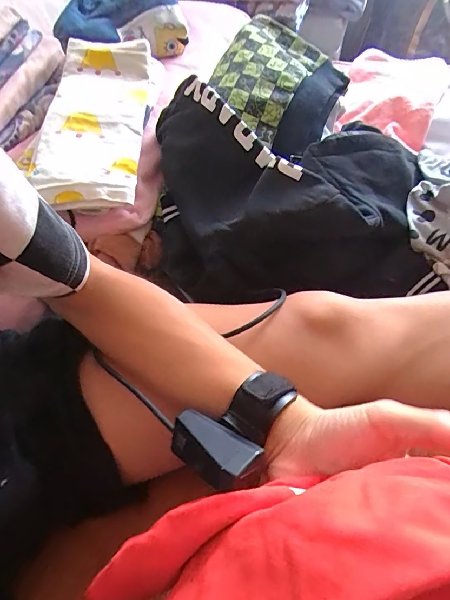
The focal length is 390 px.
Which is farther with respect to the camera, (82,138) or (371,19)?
(371,19)

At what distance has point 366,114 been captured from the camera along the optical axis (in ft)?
2.33

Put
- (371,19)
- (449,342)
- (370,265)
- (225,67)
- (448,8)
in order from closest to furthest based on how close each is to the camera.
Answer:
(449,342) < (370,265) < (225,67) < (448,8) < (371,19)

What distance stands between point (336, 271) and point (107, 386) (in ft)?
0.88

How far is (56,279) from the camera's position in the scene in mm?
322

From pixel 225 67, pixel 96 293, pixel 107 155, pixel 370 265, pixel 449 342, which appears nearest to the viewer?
pixel 96 293

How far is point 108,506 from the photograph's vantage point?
0.37 m

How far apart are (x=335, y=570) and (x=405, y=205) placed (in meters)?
0.47

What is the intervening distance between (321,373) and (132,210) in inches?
12.41

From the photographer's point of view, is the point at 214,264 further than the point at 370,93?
No

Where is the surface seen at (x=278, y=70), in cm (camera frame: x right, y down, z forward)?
(7.3, -31.3, 53.5)

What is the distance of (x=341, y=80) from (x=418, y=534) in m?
0.64

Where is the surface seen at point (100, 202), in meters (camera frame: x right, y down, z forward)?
(-0.149, -0.116, 0.471)

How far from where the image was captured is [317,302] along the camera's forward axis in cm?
38.0

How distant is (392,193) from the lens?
1.669 ft

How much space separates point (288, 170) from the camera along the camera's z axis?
17.32 inches

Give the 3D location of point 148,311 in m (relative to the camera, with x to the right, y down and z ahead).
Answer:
(-0.065, 0.009, 0.336)

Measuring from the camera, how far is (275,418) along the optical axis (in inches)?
10.88

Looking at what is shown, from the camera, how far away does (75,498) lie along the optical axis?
1.197ft

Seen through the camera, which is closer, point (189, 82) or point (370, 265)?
point (370, 265)

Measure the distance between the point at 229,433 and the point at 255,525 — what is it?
0.07 metres

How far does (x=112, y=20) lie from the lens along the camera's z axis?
27.71 inches

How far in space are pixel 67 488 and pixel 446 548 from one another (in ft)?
1.07
